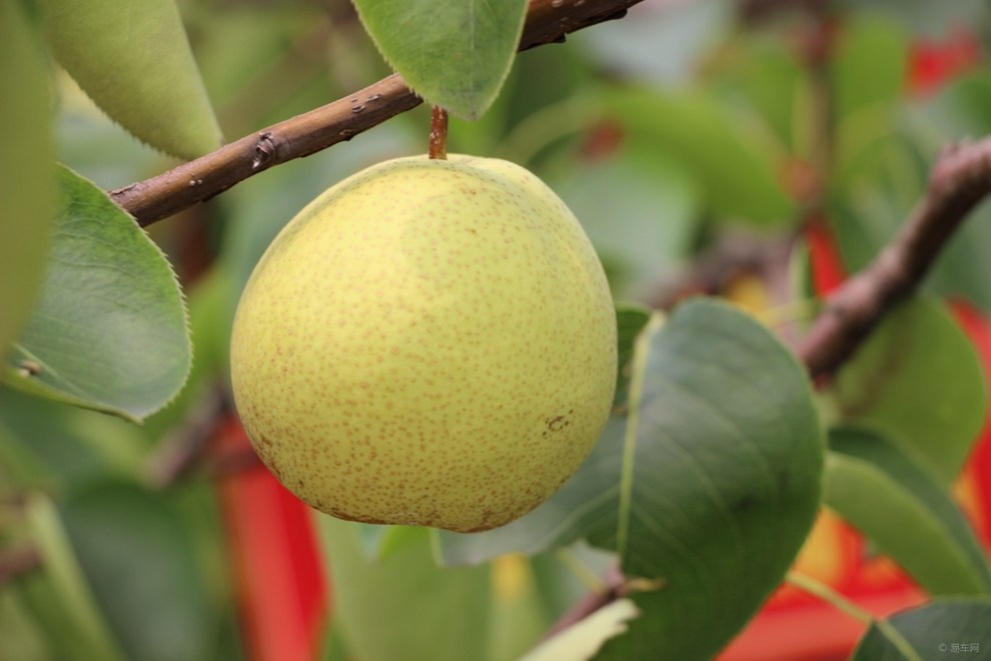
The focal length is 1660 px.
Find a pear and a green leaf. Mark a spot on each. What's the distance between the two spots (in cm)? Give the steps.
Pear: pixel (425, 347), depth ≈ 33.2 cm
Green leaf: pixel (707, 151), depth ≈ 58.1 cm
Gap across the image ≈ 11.0 cm
Depth gap = 58.1 − 33.2 = 24.9 cm
Distance = √(gap across the image² + depth gap²) = √(11.0² + 24.9²) = 27.2 cm
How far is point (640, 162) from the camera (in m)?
0.597
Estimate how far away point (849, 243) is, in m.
0.542
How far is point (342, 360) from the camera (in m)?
0.334
